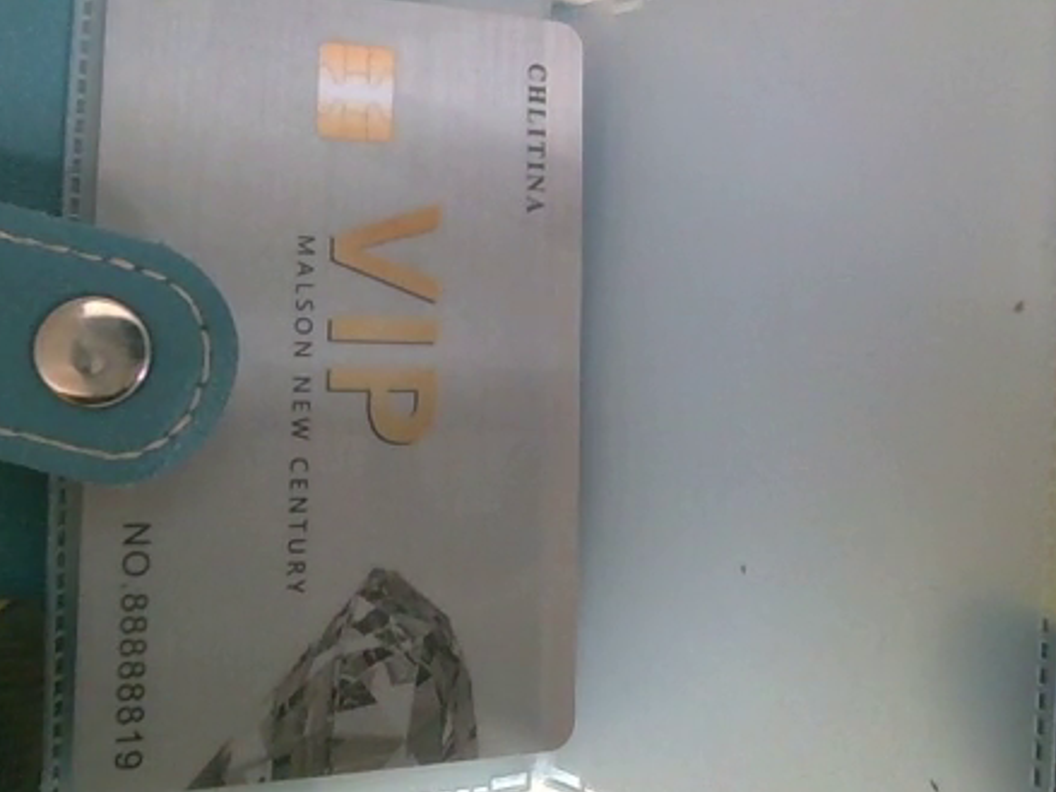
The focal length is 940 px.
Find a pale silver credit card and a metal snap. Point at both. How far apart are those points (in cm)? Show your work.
Pale silver credit card: at (340, 595), depth ≈ 10.1 cm
Metal snap: at (92, 343), depth ≈ 8.8 cm
Gap across the image ≈ 3.5 cm
Depth gap = 10.1 − 8.8 = 1.3 cm
Distance = √(gap across the image² + depth gap²) = √(3.5² + 1.3²) = 3.7 cm
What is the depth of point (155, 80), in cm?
9.7
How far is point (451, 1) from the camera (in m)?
0.111
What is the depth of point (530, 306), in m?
0.110
